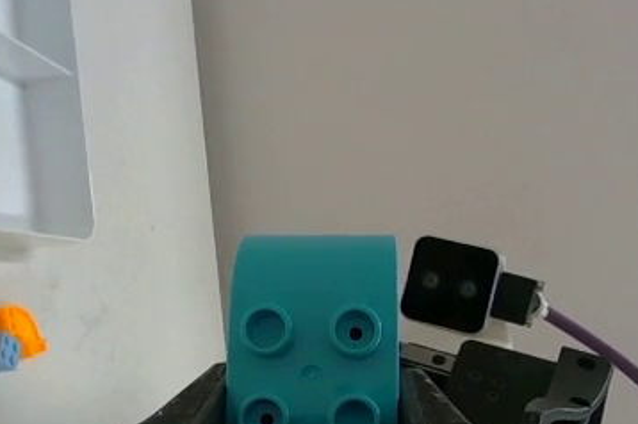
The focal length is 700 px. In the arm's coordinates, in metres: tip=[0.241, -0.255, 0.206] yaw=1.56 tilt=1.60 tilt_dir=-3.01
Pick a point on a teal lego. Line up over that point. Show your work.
Teal lego: at (312, 403)
Where the gripper would land: left of the picture
Error right in the picture ≈ -0.015 m (measured in the arm's xy plane; from this camera angle, the point appears right of the landing spot)
Error up in the picture ≈ -0.018 m
Picture right, in the arm's axes = (cos(yaw), sin(yaw)) = (cos(1.56), sin(1.56)) = (0.011, 1.000)
Picture up, in the arm's axes = (-sin(yaw), cos(yaw)) = (-1.000, 0.011)
Move = error right · picture right + error up · picture up = -0.015 · (0.011, 1.000) + (-0.018) · (-1.000, 0.011) = (0.018, -0.015) m
New position = tip + move = (0.241, -0.255) + (0.018, -0.015) = (0.259, -0.270) m
Distance to move = √(0.018² + (-0.015)²) = 0.023 m
Lined up to begin with (within 0.02 m)? 0.023 ≥ 0.02, so no
